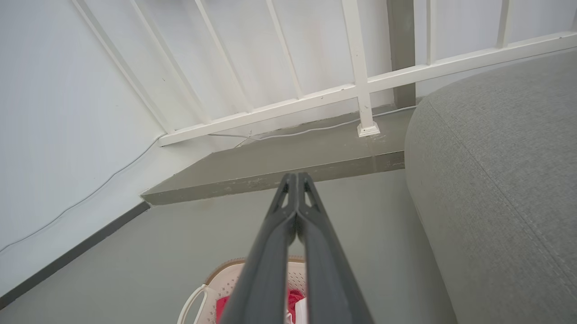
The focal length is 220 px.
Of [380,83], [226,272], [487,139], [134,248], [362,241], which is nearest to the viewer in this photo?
[487,139]

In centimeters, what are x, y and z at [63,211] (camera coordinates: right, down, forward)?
(-89.2, 20.0, 83.0)

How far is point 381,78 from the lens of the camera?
26.20 inches

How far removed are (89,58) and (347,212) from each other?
98.9 centimetres

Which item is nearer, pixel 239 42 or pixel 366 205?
pixel 366 205

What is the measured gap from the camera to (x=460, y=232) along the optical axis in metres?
0.25

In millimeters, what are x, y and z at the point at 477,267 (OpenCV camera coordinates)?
(197, 112, 223)

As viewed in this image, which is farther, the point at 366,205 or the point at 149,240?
the point at 149,240

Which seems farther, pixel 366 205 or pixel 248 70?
pixel 248 70

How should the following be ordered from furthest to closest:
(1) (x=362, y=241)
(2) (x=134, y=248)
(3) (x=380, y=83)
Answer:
(2) (x=134, y=248), (3) (x=380, y=83), (1) (x=362, y=241)

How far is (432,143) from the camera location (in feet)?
1.10

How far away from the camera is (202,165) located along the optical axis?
3.326 feet

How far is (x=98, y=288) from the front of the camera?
71.9 cm

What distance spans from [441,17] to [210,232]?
3.429 ft

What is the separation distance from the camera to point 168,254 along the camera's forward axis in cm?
73.9

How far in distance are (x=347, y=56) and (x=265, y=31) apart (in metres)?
0.33

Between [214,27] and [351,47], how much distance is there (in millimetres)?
405

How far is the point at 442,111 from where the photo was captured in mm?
340

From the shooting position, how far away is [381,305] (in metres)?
0.43

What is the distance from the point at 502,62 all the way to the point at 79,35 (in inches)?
52.87

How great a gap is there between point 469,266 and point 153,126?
41.30 inches

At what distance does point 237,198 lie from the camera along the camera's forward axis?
846 mm

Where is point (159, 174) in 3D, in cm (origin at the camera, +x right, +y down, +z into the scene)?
(-58.7, 6.2, 99.2)
